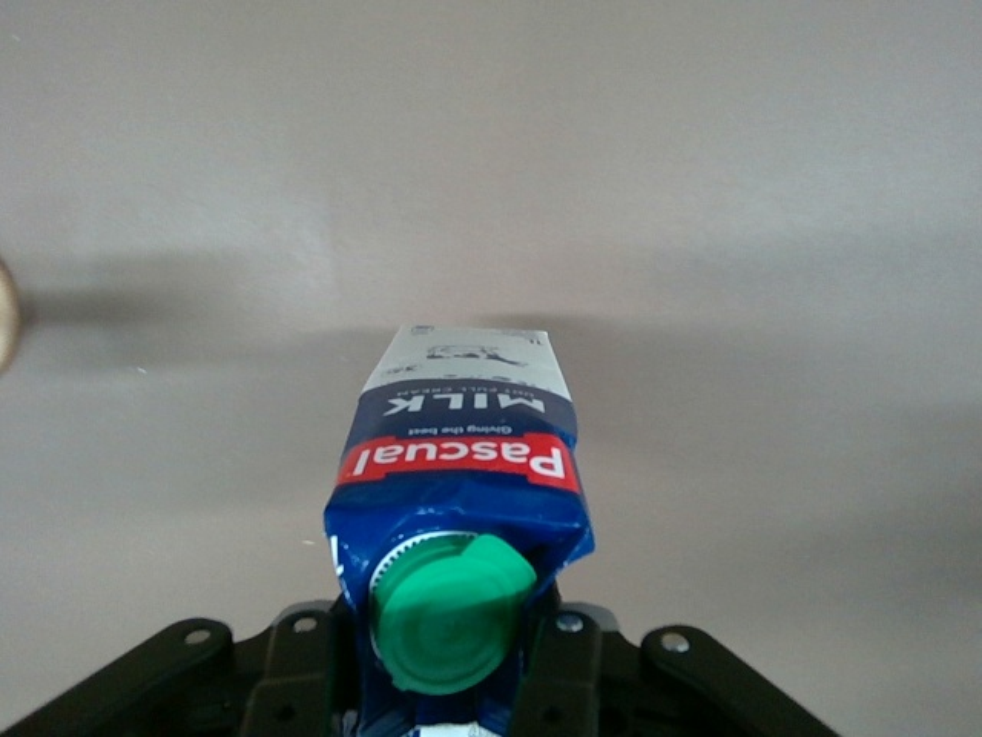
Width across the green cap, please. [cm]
3 centimetres
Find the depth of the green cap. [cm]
12 centimetres
